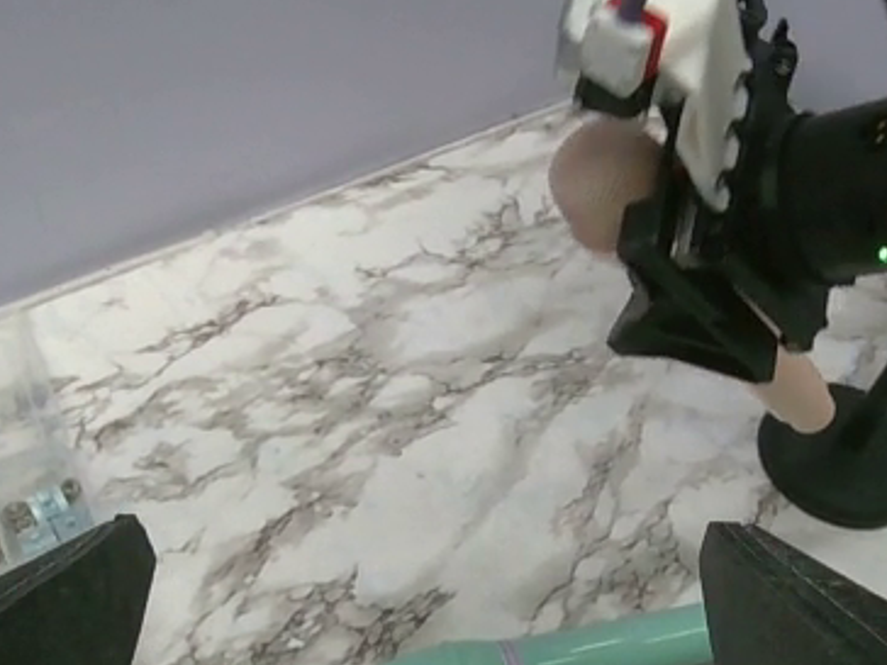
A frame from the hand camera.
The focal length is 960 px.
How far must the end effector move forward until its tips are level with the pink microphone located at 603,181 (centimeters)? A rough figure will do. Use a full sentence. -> Looking down the gripper's axis, the fingertips are behind the pink microphone located at 603,181 by 20 cm.
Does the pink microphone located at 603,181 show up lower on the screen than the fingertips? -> No.
